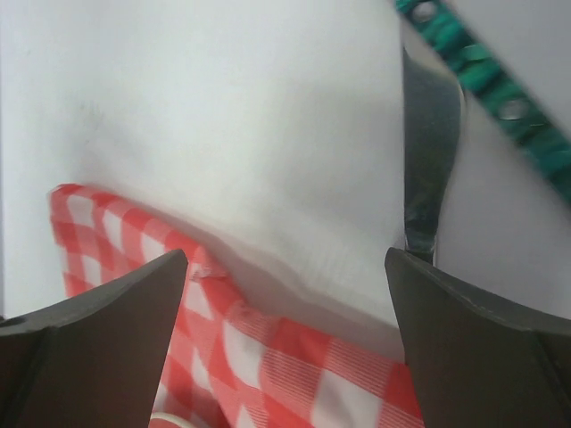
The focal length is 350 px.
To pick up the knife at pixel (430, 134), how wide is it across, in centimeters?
around 1.9 centimeters

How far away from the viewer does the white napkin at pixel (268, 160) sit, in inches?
around 7.3 inches

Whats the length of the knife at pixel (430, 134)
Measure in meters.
around 0.070 meters

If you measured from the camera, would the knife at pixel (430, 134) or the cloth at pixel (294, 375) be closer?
the knife

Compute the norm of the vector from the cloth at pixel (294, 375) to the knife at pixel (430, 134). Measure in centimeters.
around 12.8 centimeters

